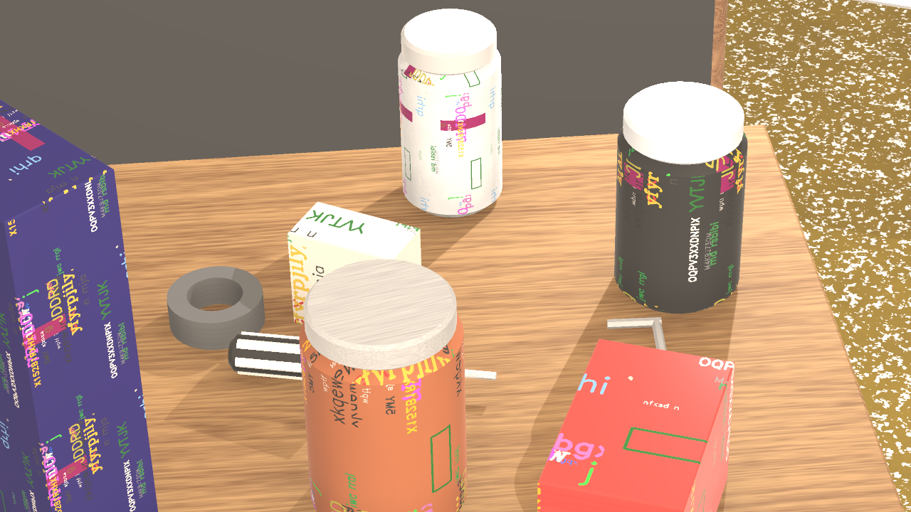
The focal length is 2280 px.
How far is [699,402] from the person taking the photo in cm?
111.0

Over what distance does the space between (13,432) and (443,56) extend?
364 millimetres

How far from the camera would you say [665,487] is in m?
1.060

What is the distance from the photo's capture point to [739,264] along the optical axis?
4.272 feet

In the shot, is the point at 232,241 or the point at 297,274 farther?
the point at 232,241

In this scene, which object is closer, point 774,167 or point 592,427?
point 592,427

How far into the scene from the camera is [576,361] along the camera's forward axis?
1.265m

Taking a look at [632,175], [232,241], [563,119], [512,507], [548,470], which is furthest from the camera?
[563,119]

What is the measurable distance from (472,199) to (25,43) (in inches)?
17.35

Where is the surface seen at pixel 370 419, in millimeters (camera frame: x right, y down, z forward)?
(-41, 79, 1094)

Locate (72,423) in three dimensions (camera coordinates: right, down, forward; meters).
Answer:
(-0.182, 0.080, 1.080)

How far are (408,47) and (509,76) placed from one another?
38.0cm

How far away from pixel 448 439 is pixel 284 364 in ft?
0.509

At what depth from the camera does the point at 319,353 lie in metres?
1.095

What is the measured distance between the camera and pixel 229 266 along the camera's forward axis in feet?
4.415

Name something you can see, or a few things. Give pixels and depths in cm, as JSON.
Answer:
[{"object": "jar", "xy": [450, 112], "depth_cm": 133.2}]

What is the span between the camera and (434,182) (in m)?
1.362

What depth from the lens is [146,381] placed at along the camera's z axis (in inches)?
49.53
